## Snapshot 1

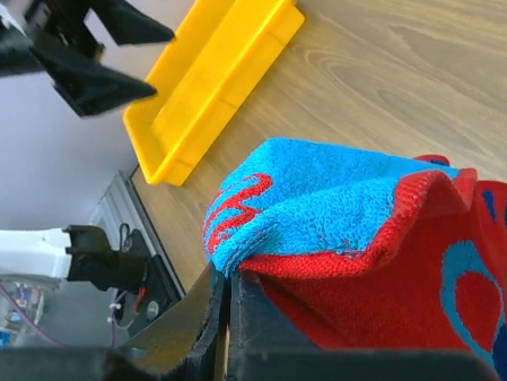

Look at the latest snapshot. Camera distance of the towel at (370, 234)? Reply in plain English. It's roughly 12.9 centimetres from the lens.
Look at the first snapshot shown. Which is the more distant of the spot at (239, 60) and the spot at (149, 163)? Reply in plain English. It's the spot at (149, 163).
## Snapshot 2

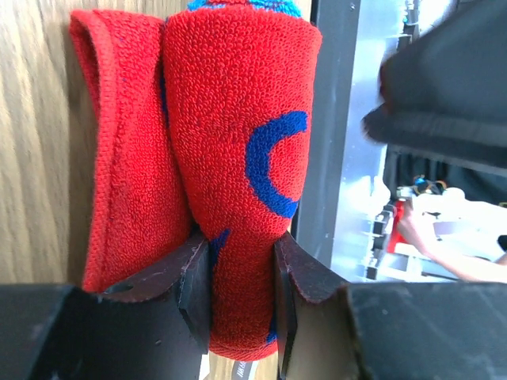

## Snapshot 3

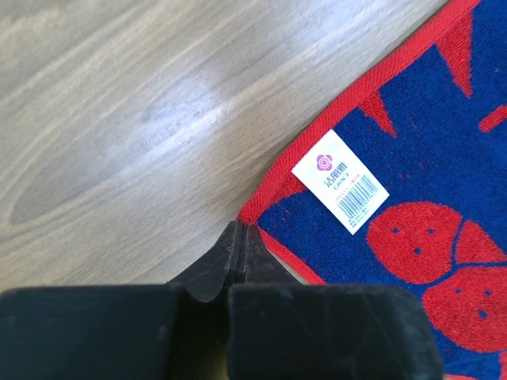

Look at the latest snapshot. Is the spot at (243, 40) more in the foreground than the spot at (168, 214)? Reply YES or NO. YES.
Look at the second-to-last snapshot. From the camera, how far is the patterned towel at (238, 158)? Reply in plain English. 10.3 centimetres or so.
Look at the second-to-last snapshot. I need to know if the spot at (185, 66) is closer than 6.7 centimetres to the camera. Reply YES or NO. NO.
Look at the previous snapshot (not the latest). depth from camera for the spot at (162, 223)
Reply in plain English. Somewhere near 10.7 centimetres.
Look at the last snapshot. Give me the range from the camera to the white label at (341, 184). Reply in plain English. 16.2 centimetres or so.
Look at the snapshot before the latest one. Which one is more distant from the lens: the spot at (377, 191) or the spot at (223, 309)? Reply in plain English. The spot at (377, 191).
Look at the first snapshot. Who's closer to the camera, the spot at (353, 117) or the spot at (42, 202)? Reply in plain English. The spot at (353, 117) is in front.
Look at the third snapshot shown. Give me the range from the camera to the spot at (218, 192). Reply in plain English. Depth: 16.8 centimetres.
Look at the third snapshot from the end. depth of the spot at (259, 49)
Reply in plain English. About 66.9 centimetres.
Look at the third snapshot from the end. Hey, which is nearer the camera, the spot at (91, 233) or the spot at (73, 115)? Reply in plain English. I'd say the spot at (91, 233).
